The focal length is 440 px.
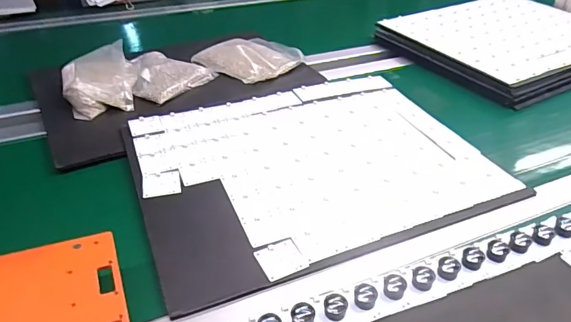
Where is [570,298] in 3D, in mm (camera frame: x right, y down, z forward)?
(294, 142, 454)

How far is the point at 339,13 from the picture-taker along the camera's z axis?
4.922ft

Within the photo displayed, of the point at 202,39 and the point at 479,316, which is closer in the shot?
the point at 479,316

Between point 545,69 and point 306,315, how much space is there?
0.689 metres

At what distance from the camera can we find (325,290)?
45.1 centimetres

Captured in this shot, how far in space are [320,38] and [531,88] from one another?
829 mm

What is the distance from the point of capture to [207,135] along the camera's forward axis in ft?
2.176

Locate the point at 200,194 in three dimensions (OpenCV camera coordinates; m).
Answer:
(-0.109, 0.043, 0.566)

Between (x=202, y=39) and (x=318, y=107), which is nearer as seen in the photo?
(x=318, y=107)

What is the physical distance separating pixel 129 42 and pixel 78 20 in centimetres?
13.6

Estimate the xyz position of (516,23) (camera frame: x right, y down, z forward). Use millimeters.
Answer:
(522, -309, 996)

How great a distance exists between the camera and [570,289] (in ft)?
1.518

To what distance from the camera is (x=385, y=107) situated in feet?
2.469

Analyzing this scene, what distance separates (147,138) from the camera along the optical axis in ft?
2.147

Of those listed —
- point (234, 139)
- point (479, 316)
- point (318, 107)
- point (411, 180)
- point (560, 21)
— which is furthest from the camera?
point (560, 21)

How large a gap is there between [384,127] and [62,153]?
48.3 centimetres

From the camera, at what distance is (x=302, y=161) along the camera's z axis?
625mm

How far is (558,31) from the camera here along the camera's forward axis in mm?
972

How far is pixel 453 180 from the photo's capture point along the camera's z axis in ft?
1.967

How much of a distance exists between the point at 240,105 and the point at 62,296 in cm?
43.1

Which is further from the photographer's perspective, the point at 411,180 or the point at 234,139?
the point at 234,139

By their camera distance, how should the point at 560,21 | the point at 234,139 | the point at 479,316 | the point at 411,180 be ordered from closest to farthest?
the point at 479,316 → the point at 411,180 → the point at 234,139 → the point at 560,21

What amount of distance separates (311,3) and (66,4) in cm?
72.8
